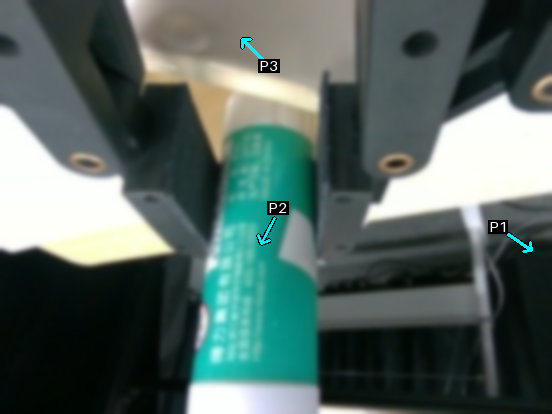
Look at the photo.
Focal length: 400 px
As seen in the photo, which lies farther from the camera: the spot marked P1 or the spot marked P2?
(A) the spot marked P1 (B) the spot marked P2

(A) the spot marked P1

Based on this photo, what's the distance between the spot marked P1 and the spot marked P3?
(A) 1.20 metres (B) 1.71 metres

(B) 1.71 metres

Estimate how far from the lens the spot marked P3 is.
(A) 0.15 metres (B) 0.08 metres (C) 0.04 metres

(B) 0.08 metres

